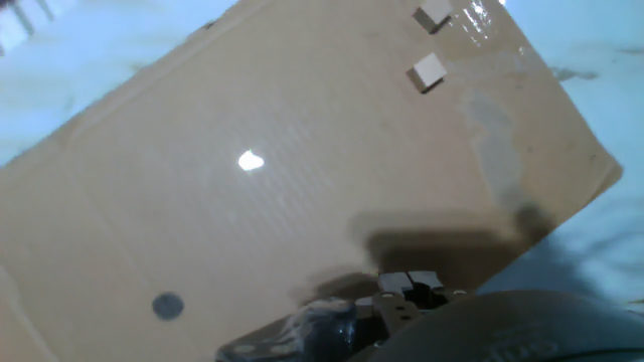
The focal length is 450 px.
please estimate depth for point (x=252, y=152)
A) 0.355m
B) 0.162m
A) 0.355m
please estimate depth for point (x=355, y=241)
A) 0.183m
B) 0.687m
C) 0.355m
C) 0.355m
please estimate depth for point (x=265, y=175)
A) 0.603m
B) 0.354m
B) 0.354m
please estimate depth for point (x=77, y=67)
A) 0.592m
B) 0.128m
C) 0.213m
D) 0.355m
D) 0.355m
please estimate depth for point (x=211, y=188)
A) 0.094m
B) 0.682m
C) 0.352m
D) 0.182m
C) 0.352m
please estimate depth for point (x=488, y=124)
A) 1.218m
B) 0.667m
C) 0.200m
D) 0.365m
D) 0.365m
